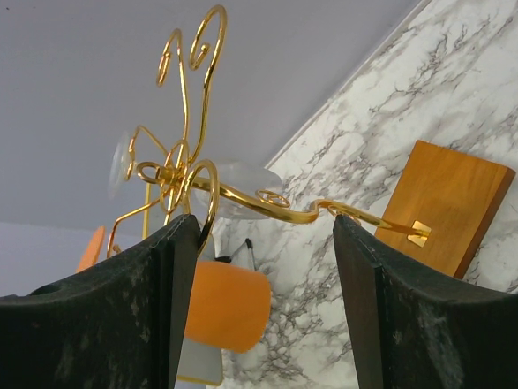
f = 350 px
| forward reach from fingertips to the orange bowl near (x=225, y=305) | 3.3 cm. |
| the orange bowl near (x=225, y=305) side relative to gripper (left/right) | Left. |
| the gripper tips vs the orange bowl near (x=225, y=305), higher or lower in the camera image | Higher. |
